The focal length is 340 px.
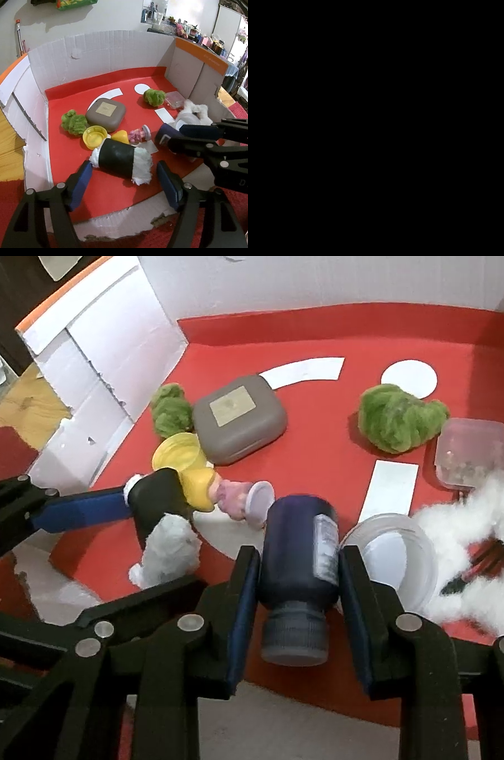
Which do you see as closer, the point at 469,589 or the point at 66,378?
the point at 469,589

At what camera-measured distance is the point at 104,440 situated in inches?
8.77

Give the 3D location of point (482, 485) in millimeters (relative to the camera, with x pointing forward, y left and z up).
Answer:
(108, -85, 6)

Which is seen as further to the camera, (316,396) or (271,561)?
(316,396)

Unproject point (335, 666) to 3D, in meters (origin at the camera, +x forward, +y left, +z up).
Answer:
(0.114, -0.028, -0.058)

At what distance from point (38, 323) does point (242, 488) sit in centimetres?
15.5

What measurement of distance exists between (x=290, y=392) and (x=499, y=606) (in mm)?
159

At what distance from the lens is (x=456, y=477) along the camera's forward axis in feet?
0.39

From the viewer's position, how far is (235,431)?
0.554ft

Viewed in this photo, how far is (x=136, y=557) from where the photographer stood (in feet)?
0.57

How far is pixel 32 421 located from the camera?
0.34m

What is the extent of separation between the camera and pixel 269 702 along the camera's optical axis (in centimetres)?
11.4

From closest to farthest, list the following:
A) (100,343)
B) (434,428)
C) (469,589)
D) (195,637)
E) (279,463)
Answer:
(195,637) → (469,589) → (434,428) → (279,463) → (100,343)

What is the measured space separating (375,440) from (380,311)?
0.295 feet

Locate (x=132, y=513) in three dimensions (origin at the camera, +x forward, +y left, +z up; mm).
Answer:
(161, 58, -4)

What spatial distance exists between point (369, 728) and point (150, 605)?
0.290ft

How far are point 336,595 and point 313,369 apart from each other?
0.476ft

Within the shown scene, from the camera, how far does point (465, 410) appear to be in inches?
5.65

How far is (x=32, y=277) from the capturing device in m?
0.81

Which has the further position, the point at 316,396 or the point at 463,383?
the point at 316,396

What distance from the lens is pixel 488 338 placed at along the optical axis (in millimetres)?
144

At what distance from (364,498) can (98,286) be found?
0.687 ft

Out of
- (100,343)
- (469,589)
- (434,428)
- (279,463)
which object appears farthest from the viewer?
(100,343)
